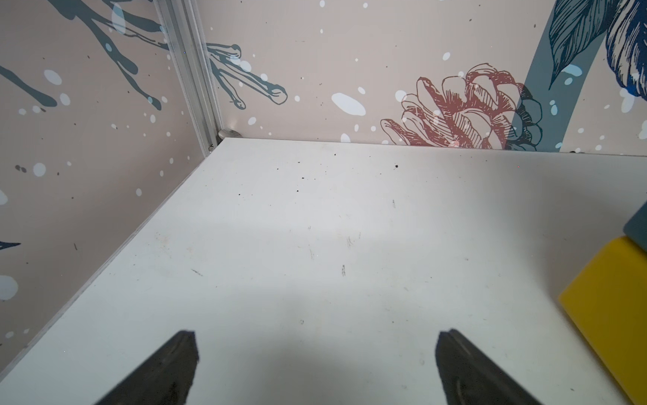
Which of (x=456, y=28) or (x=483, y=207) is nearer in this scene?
(x=483, y=207)

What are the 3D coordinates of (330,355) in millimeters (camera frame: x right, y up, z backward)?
(5, -105, -189)

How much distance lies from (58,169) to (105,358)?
19.9cm

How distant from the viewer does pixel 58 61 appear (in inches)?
9.95

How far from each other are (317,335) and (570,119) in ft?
1.72

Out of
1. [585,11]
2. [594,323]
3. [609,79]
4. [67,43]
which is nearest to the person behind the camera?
[594,323]

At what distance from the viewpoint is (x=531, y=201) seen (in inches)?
12.47

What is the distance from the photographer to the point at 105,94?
11.86 inches

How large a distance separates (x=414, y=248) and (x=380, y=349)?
10.6 cm

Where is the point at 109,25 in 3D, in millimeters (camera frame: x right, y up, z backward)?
(-265, 204, -299)

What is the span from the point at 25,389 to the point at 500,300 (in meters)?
0.37

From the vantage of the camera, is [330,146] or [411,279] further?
[330,146]

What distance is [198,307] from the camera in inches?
8.56

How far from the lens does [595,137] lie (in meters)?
0.43

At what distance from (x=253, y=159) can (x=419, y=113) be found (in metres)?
0.30

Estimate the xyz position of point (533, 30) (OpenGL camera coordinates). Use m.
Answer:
(0.309, 0.237, -0.371)

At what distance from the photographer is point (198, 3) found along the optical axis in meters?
0.39

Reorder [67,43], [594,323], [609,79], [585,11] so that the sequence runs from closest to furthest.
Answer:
[594,323] < [67,43] < [585,11] < [609,79]

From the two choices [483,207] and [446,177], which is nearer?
[483,207]

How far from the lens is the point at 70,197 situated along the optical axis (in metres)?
0.27

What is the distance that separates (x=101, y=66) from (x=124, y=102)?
0.145 ft

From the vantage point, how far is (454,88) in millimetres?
421

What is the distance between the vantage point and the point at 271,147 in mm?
435
